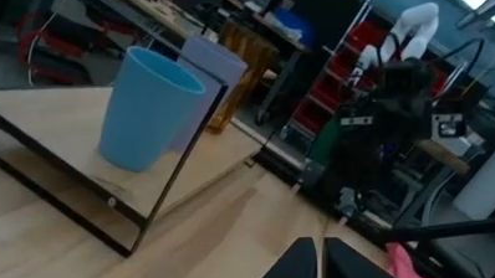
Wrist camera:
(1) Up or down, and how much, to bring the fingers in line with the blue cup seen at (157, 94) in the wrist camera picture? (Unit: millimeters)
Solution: up: 13
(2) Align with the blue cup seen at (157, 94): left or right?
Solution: left
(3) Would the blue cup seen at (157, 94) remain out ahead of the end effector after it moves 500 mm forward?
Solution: nope
